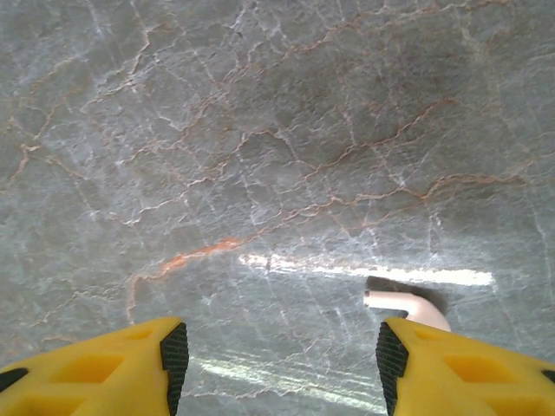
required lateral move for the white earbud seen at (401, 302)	right
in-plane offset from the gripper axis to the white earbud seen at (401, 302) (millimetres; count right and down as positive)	[47, 20]
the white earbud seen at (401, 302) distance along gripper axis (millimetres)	35
